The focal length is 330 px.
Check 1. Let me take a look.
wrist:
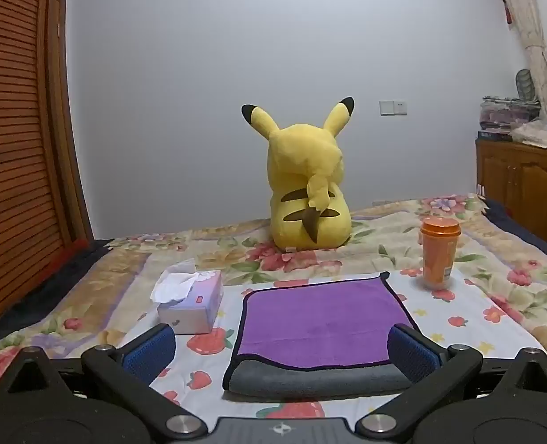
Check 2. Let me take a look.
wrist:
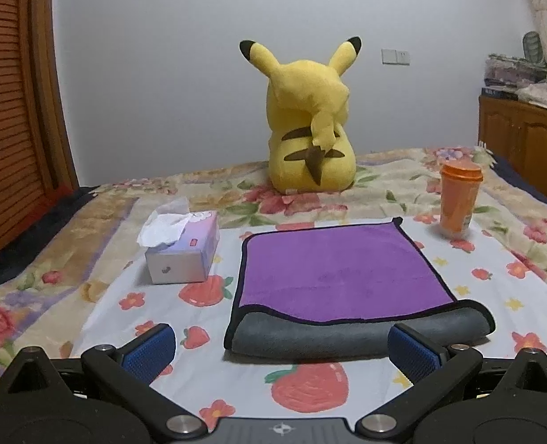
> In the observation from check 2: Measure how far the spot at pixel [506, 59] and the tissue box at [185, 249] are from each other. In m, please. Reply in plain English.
Just about 2.0 m.
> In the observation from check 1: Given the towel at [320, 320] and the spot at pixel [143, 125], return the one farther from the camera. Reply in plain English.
The spot at pixel [143, 125] is the farther one.
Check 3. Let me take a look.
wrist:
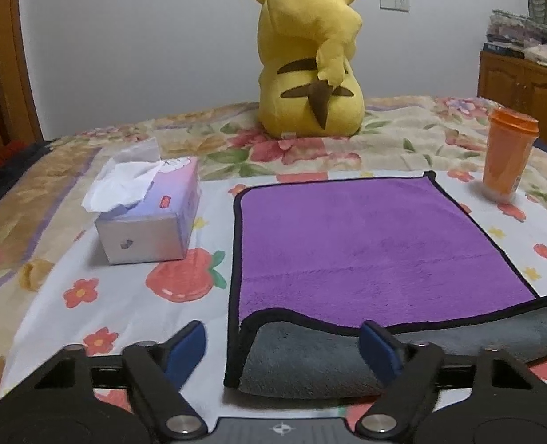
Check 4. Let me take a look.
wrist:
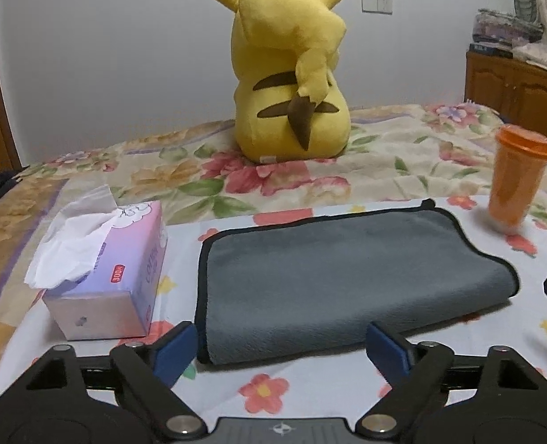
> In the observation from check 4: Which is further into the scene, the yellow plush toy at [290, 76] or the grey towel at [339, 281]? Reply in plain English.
Looks like the yellow plush toy.
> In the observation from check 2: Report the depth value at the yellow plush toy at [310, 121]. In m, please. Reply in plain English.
0.8 m or so.
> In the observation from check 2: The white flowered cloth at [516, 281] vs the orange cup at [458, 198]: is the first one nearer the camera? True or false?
true
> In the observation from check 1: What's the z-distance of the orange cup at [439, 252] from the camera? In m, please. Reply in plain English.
It's about 0.6 m away.
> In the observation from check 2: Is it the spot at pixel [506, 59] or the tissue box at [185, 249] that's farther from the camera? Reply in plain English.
I think the spot at pixel [506, 59].
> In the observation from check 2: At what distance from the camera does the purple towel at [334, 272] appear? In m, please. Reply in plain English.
The camera is 0.5 m from the purple towel at [334, 272].
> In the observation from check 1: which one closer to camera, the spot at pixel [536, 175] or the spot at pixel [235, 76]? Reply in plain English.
It looks like the spot at pixel [536, 175] is nearer.
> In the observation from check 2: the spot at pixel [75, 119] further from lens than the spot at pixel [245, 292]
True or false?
true
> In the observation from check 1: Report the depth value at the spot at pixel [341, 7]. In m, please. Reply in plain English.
Somewhere near 1.7 m.
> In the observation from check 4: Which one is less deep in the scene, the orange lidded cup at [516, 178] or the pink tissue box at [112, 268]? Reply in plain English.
Pretty sure it's the pink tissue box.
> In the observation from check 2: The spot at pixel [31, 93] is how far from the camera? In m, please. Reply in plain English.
Around 0.7 m.
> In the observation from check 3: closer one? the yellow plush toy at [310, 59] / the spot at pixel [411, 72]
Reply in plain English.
It's the yellow plush toy at [310, 59].
